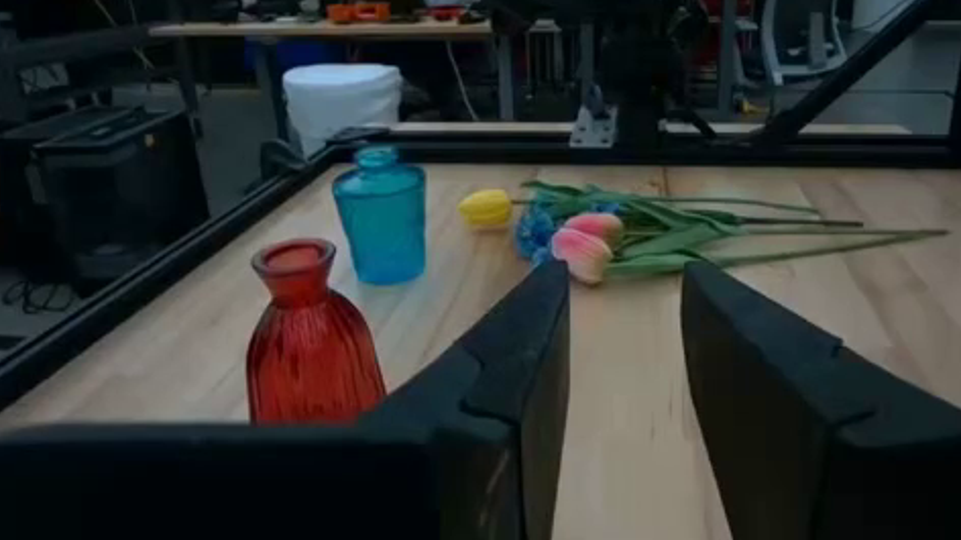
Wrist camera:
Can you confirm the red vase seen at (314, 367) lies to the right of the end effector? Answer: No
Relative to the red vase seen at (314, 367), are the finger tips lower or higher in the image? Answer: Higher
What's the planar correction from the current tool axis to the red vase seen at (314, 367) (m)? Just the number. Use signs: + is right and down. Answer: -0.132, 0.131
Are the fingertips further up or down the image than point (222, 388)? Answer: Up
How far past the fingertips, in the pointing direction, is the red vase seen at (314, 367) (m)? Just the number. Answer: 0.162
